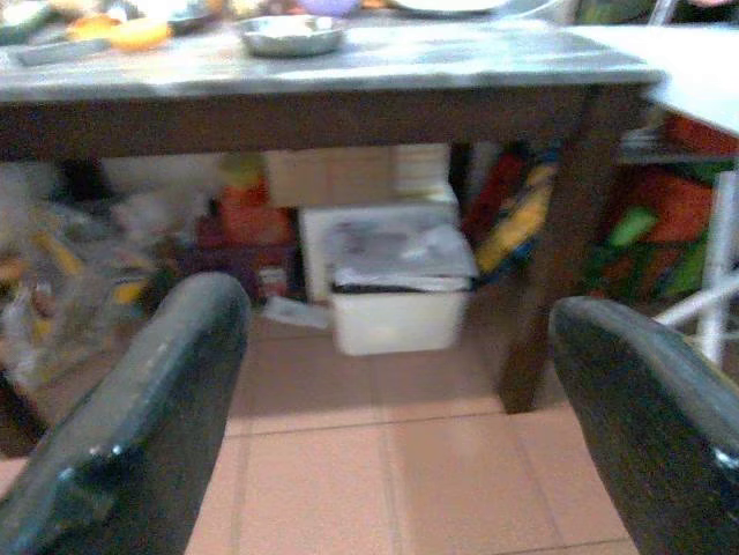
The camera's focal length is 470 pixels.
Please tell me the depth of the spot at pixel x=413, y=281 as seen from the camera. 100.1 centimeters
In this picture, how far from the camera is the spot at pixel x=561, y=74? 56.3 centimeters
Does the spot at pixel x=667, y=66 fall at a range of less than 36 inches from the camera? yes
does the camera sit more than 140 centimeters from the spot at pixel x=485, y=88 no
